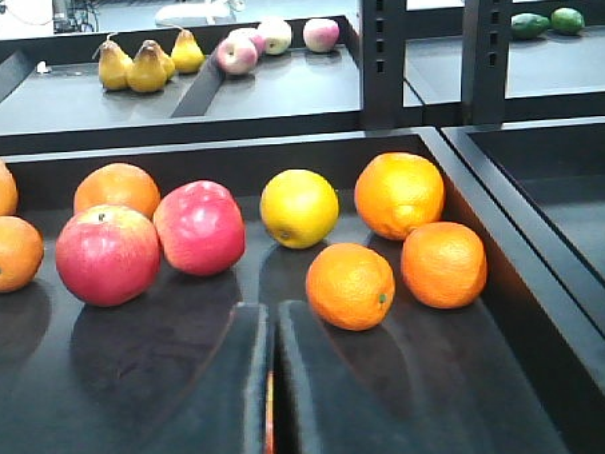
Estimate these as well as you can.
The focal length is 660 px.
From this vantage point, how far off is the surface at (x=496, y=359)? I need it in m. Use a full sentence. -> Looking through the camera, the surface at (x=496, y=359) is about 0.531 metres away.
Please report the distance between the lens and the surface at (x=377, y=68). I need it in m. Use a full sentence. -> From where the picture was taken, the surface at (x=377, y=68) is about 0.799 metres away.
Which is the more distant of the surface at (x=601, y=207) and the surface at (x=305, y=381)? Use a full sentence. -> Of the pair the surface at (x=601, y=207) and the surface at (x=305, y=381), the one farther out is the surface at (x=601, y=207).
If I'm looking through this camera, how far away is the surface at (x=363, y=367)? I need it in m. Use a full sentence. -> The surface at (x=363, y=367) lies at roughly 0.527 metres from the camera.
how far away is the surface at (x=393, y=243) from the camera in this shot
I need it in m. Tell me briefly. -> The surface at (x=393, y=243) sits 0.696 metres from the camera.
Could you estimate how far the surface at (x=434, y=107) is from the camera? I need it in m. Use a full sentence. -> The distance between the lens and the surface at (x=434, y=107) is 0.887 metres.
